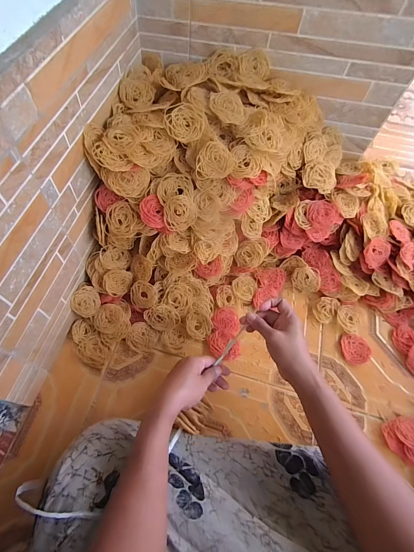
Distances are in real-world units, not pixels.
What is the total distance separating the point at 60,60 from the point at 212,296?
465 mm

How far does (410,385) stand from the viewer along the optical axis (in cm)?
59.3

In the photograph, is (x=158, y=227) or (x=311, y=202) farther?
(x=311, y=202)

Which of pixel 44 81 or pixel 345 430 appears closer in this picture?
pixel 44 81

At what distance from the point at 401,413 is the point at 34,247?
2.217ft

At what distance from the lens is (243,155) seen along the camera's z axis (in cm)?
49.8

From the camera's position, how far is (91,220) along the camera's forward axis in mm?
537

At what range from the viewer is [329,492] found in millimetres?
412

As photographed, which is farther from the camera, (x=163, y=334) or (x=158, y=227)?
(x=163, y=334)

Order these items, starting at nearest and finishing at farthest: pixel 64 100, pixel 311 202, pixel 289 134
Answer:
pixel 64 100 < pixel 289 134 < pixel 311 202

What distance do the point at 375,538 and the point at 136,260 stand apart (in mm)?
510

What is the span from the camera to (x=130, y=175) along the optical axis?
0.480 metres

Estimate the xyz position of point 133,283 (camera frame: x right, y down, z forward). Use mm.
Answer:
(-158, 16, 585)

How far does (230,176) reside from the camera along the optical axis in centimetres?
50.3

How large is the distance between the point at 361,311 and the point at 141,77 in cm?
63.7

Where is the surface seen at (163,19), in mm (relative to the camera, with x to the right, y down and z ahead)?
(-86, -474, 521)

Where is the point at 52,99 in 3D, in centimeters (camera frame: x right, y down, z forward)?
(-20.5, -23.2, 35.5)

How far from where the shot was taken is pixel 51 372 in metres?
0.528

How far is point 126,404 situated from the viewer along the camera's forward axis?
1.760 feet

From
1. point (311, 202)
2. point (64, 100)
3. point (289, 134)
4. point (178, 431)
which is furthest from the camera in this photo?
point (311, 202)

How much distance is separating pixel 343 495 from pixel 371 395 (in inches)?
9.78

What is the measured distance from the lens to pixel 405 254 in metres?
0.643

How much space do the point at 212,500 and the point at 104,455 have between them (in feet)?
0.504
